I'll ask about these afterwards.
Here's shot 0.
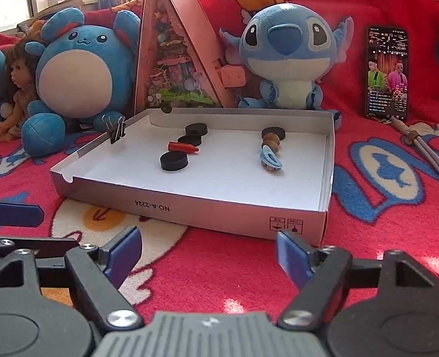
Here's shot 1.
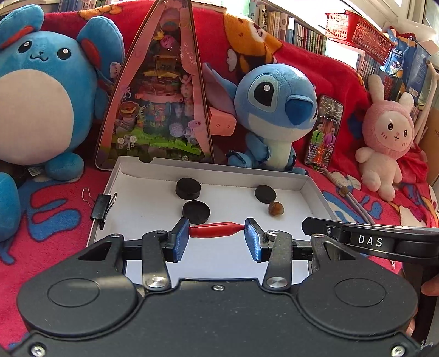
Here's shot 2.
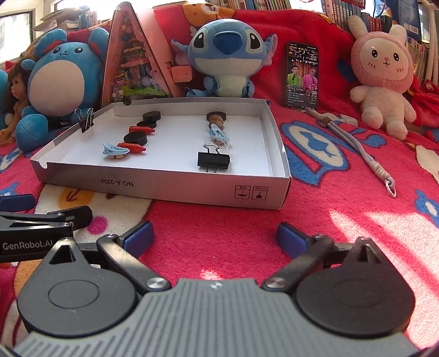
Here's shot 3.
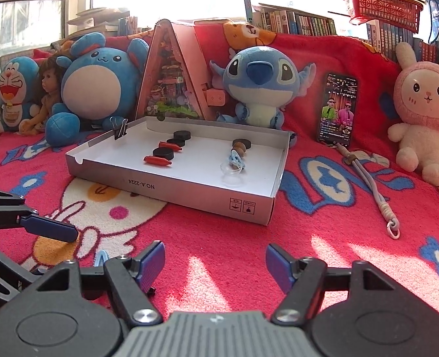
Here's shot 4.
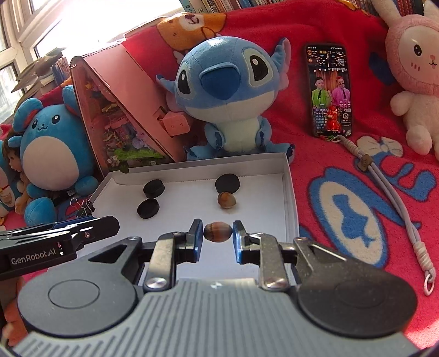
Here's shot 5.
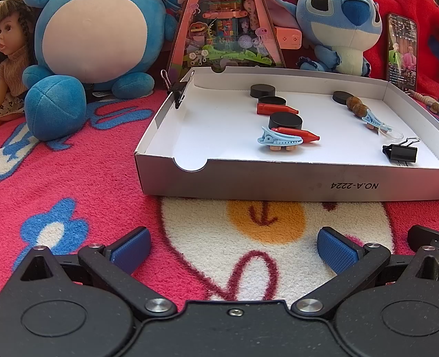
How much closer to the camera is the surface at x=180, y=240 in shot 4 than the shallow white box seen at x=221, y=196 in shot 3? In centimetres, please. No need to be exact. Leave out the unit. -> 15
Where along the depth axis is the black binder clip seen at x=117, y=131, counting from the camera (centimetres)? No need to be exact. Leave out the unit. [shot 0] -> 41
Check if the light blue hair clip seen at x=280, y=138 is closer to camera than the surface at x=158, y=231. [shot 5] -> No.
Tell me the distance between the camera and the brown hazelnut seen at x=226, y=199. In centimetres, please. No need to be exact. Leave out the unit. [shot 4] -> 24
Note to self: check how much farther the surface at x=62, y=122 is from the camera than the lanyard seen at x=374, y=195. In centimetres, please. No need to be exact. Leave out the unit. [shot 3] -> 12
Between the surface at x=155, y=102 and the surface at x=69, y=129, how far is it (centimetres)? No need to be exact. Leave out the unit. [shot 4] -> 18
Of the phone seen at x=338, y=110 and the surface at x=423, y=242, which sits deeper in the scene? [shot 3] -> phone seen at x=338, y=110
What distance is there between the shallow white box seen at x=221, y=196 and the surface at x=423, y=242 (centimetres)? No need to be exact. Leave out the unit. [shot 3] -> 25
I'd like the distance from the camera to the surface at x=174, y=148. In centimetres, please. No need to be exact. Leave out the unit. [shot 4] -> 32
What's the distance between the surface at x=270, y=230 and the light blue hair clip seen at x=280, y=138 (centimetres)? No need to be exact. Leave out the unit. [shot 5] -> 9
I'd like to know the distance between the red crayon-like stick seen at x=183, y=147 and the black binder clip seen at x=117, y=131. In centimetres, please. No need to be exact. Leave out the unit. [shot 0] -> 11
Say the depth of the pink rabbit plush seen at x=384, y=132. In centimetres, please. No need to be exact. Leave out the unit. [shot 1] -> 37
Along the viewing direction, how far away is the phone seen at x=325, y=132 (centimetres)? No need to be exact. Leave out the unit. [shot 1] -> 41
